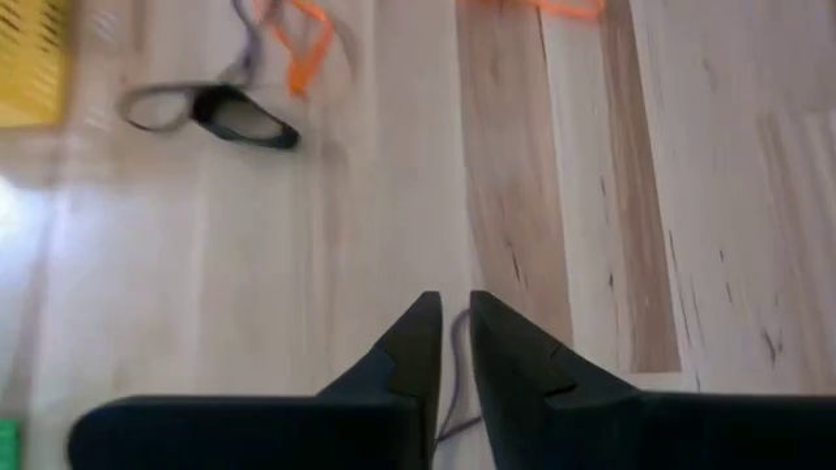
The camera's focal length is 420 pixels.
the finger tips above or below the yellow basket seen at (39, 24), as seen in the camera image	below
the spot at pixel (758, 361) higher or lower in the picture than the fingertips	lower
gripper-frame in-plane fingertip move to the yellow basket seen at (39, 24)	left by 0.214 metres, up by 0.086 metres
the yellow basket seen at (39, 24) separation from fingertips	0.277 metres
